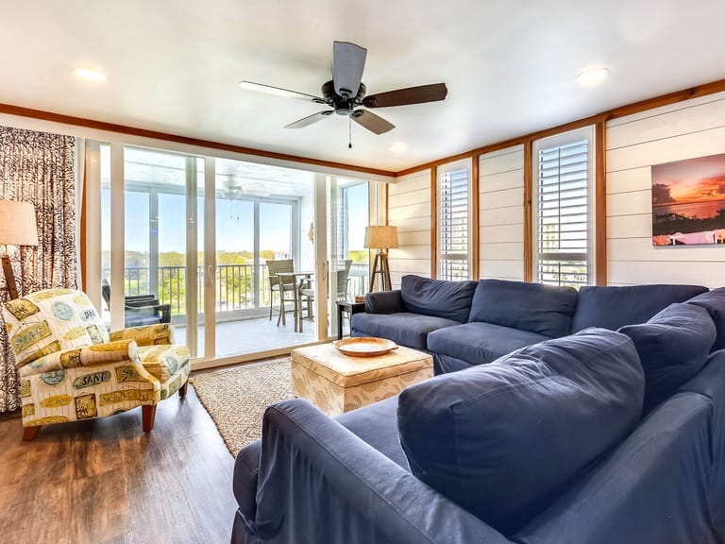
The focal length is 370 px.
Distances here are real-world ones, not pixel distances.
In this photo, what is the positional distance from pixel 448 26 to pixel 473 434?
211 cm

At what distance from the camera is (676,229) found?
2.82m

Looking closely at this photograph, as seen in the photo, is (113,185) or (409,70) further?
(113,185)

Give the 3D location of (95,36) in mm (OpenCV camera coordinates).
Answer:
(-1485, -1312, 2049)

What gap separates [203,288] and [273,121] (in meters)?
1.90

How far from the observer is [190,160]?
12.9ft

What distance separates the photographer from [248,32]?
2.03 metres

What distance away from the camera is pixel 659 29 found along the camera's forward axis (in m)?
2.02

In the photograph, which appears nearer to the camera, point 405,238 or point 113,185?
point 113,185

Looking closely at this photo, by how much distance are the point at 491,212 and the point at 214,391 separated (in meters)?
3.36

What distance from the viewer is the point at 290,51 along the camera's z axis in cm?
221

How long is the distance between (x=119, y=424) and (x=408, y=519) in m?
2.78

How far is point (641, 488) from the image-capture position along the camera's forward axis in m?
0.75

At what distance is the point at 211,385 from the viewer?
338 centimetres

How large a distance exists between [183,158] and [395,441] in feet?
12.2

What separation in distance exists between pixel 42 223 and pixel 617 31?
13.9ft

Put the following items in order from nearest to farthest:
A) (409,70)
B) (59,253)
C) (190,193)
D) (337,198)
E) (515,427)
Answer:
1. (515,427)
2. (409,70)
3. (59,253)
4. (190,193)
5. (337,198)

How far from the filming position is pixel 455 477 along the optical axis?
692 millimetres

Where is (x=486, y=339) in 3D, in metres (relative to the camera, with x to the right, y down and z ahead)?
(0.99, 0.54, 2.94)

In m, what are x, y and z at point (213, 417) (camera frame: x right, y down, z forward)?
(-1.10, 1.08, 2.73)

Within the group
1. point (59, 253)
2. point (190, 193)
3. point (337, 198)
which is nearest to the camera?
point (59, 253)

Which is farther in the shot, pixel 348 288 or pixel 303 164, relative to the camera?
pixel 348 288

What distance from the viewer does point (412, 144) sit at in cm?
409
